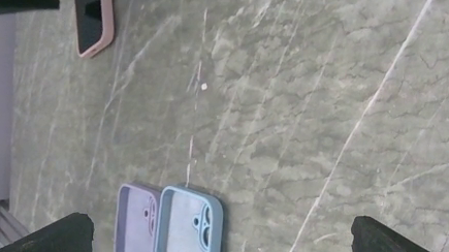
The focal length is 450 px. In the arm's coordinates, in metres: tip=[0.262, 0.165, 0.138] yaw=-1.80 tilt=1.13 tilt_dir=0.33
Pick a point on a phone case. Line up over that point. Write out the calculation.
Phone case: pixel (139, 197)
Where the gripper would land: (411, 203)
Error right in the picture: about -0.274 m
Error up in the picture: about -0.010 m
Picture right, in the arm's axes = (cos(yaw), sin(yaw)) = (cos(-1.80), sin(-1.80)) = (-0.227, -0.974)
Picture up, in the arm's axes = (-sin(yaw), cos(yaw)) = (0.974, -0.227)
Move = error right * picture right + error up * picture up = -0.274 * (-0.227, -0.974) + (-0.010) * (0.974, -0.227) = (0.052, 0.269) m
New position = tip + move = (0.262, 0.165) + (0.052, 0.269) = (0.314, 0.434) m
Distance to move = sqrt(0.052^2 + 0.269^2) = 0.274 m
Already lined up (within 0.02 m)? 0.274 >= 0.02, so no
